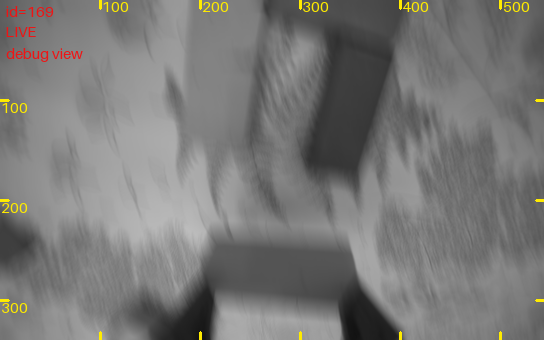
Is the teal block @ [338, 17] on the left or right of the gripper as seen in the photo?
Right.

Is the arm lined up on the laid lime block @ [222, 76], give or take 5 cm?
Nope.

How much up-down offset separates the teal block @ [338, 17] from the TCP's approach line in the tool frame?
10.7 cm up.

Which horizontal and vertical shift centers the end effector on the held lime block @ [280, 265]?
0.2 cm to the right, then 2.4 cm up.

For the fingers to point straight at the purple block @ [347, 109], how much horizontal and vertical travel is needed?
3.5 cm to the right, then 7.2 cm up.

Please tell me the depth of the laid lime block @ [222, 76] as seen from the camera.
~8.3 cm.

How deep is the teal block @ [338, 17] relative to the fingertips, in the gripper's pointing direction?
~3.9 cm.

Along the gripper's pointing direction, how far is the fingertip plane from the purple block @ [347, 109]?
~3.3 cm.

